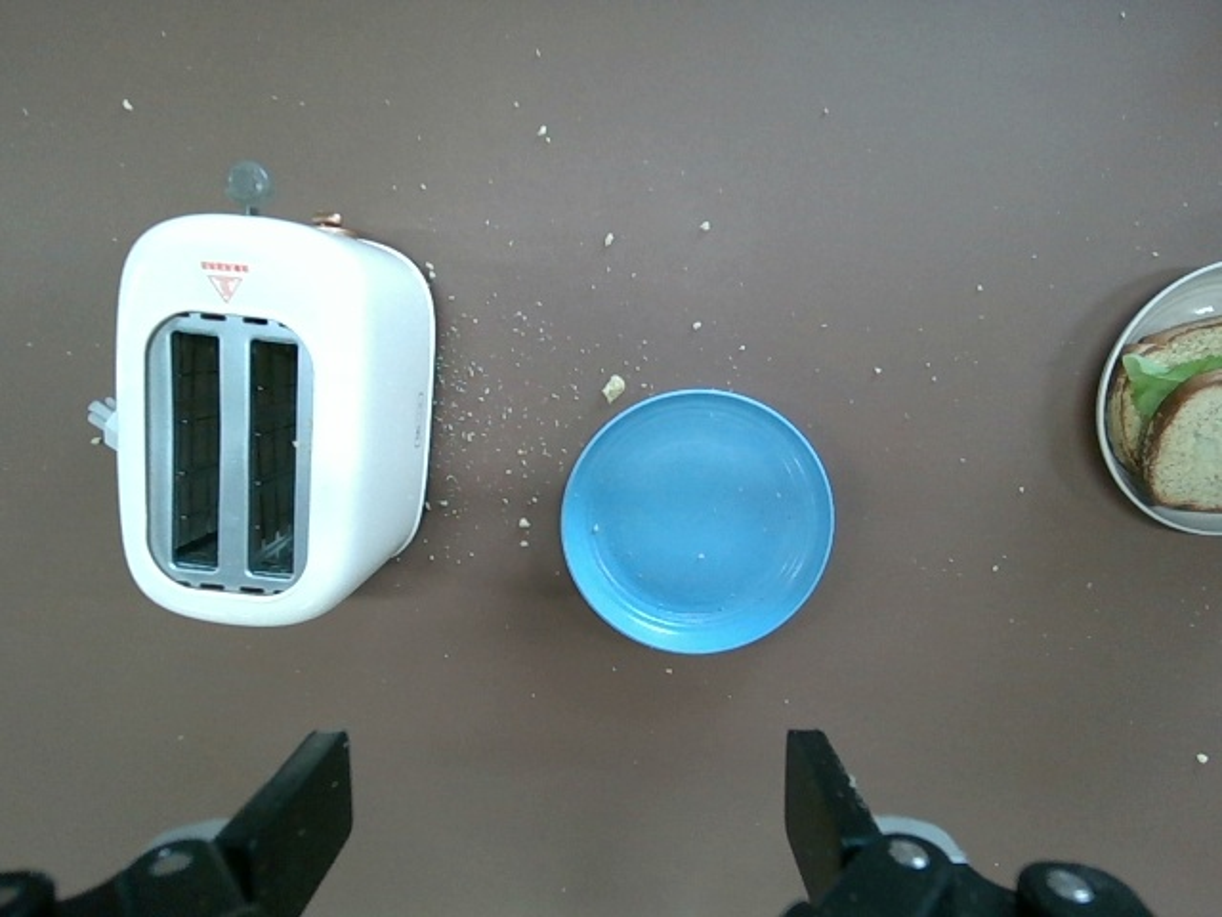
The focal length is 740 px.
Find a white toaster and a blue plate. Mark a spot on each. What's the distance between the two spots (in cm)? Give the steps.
White toaster: at (264, 419), depth: about 40.8 cm
Blue plate: at (697, 516), depth: about 56.0 cm
Difference across the image: about 26.4 cm
Depth difference = 56.0 - 40.8 = 15.2 cm
Straight-line distance = sqrt(difference across the image^2 + depth difference^2) = sqrt(26.4^2 + 15.2^2) = 30.5 cm
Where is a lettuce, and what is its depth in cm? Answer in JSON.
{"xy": [1152, 381], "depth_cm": 50.9}
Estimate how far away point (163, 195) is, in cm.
52.2
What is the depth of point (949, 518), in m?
0.565
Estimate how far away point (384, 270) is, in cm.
43.5
